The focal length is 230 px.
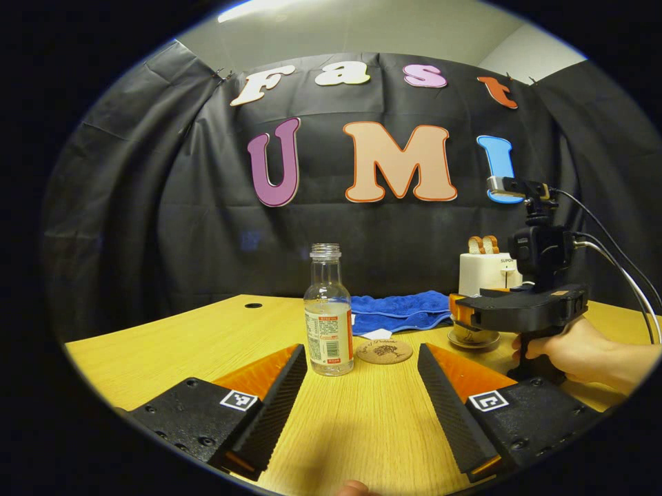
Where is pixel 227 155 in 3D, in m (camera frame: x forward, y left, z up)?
(0.738, 0.423, 0.412)

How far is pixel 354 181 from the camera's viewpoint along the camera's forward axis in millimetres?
653

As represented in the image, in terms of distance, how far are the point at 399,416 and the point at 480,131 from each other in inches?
35.75

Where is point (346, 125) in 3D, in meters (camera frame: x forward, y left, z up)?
(0.637, -0.036, 0.472)

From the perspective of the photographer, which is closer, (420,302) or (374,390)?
(374,390)

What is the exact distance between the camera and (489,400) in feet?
0.168

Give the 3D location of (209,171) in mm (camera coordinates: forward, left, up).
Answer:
(747, 505, 348)

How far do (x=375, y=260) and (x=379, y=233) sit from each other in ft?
0.320

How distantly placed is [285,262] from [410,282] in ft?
1.368

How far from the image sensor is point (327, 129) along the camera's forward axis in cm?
65.5

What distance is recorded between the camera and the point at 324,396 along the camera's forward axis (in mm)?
213

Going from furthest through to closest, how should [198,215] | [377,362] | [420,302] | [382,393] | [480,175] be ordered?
1. [198,215]
2. [480,175]
3. [420,302]
4. [377,362]
5. [382,393]

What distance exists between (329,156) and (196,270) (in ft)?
2.207

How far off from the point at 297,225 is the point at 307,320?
0.486m

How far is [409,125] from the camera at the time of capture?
0.594 meters

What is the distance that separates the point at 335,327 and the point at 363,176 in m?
0.538

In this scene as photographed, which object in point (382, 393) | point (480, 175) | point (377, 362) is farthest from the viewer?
point (480, 175)

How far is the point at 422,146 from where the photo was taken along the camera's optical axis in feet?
1.936

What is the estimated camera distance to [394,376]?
246mm

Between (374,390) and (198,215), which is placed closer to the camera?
(374,390)

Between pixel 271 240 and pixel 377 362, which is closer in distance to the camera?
pixel 377 362

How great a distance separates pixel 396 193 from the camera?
0.624 meters

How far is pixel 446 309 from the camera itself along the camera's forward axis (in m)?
0.414
